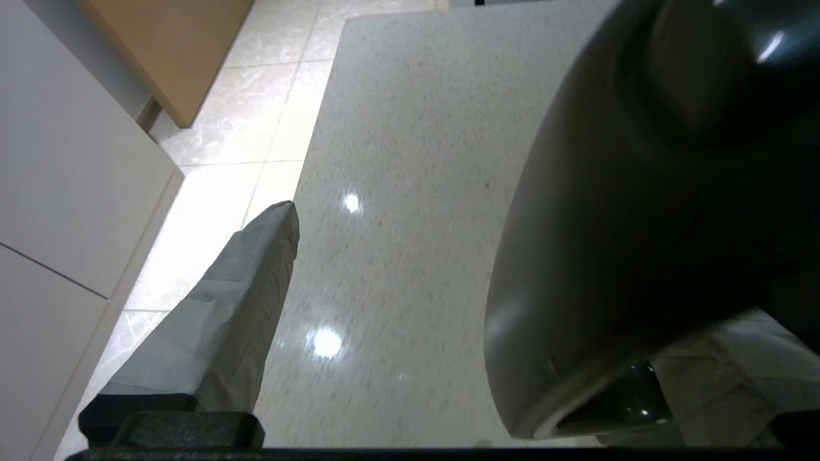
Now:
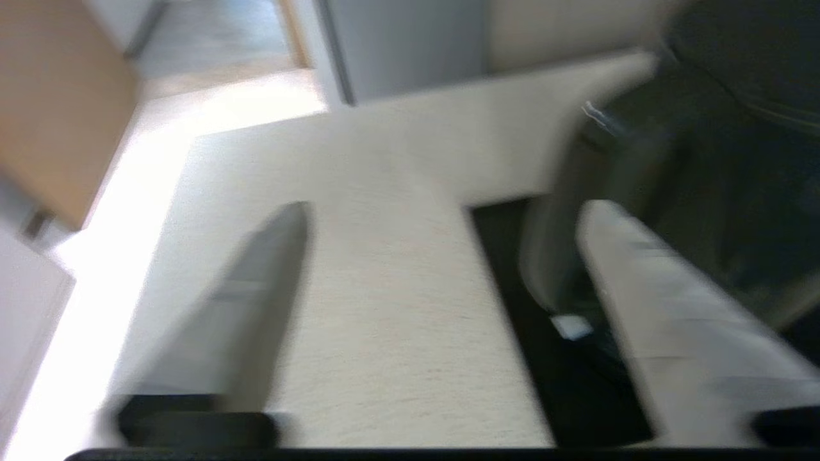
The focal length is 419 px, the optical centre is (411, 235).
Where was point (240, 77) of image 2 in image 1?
out of view
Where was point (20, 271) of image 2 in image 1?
[137, 159]
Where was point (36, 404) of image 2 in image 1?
[143, 289]
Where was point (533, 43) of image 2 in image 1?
out of view
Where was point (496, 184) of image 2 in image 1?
out of view
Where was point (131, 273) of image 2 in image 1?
[234, 178]
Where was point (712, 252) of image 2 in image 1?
out of view
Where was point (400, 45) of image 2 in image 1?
out of view
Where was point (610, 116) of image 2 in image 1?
moved
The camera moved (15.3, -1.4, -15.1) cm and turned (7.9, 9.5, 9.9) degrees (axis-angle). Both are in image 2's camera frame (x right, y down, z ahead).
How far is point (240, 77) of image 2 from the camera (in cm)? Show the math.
Match in image 1: out of view, so can't triangulate
Depth ≈ 263.9 cm
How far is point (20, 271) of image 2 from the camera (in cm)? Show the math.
Match in image 1: (137, 159)
Lens distortion: small
Without the rotation = (137, 159) rotated by (-7.9, -9.5, -9.9) degrees = (22, 272)
Disparity in x = 22 - 20 = 2 px, too small to triangulate
Depth ≈ 138.7 cm
